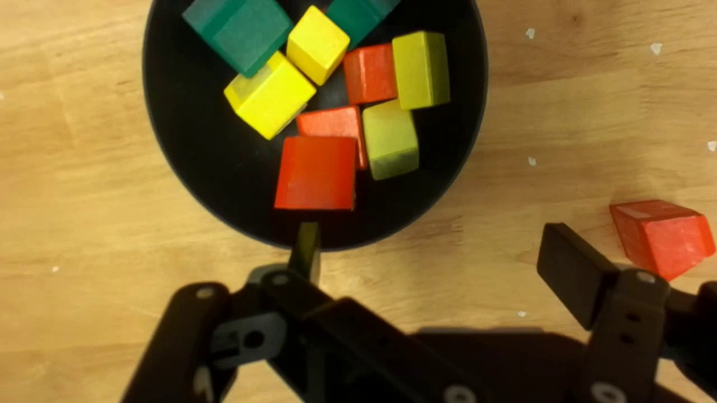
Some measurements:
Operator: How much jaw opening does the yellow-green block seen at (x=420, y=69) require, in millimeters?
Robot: 29 mm.
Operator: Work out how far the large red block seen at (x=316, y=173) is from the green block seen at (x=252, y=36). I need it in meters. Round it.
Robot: 0.08 m.
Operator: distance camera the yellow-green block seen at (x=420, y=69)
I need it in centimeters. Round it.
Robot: 21 cm.
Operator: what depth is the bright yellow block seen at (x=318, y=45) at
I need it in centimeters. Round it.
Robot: 22 cm.
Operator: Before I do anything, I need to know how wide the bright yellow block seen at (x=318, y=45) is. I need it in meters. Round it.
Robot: 0.03 m.
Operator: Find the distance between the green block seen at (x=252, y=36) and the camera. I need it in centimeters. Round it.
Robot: 22 cm.
